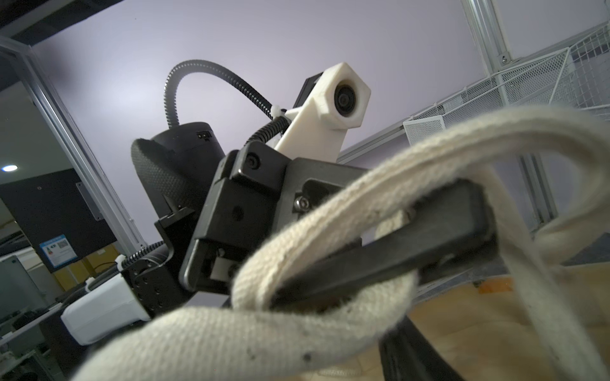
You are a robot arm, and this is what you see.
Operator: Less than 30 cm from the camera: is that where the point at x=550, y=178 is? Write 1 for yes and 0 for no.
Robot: 0
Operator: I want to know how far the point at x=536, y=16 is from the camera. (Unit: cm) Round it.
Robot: around 44 cm
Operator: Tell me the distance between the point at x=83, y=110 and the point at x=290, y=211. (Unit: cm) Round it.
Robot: around 73 cm
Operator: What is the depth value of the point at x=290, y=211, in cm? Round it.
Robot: around 10 cm
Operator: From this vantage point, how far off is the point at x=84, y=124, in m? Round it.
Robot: around 0.54 m
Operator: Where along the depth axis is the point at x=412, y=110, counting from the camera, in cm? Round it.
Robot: around 56 cm
